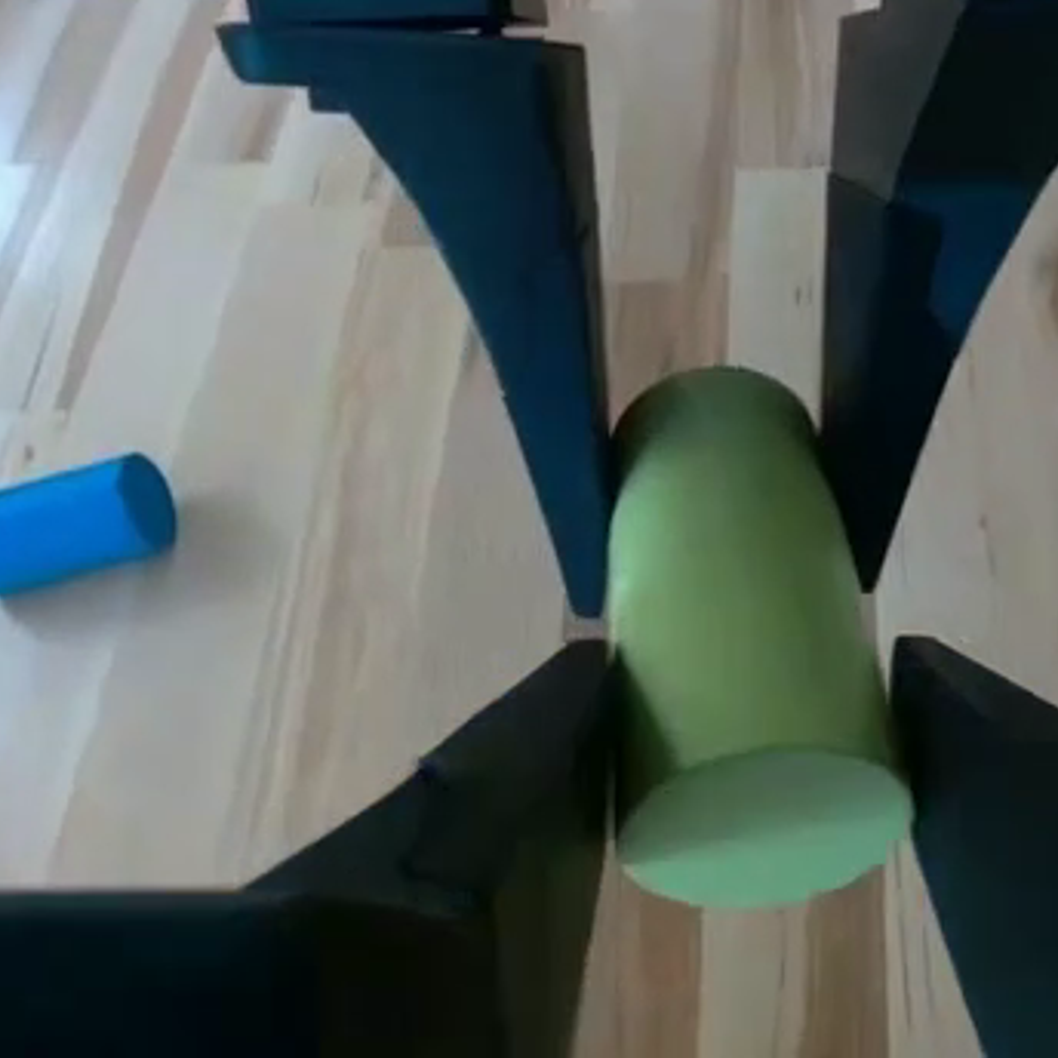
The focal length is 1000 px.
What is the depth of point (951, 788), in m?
0.09
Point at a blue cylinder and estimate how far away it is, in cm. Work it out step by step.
Pixel: (53, 530)
Edge pixels: (33, 477), (60, 581)
Apparent span = √((60 - 33)² + (581 - 477)²) = 107 px
Physical span ≈ 3.2 cm
Depth = focal length · physical span / apparent span = 1000 · 3.2 / 107 = 29.9 cm
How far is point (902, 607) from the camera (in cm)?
27.6
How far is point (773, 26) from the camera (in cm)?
38.5
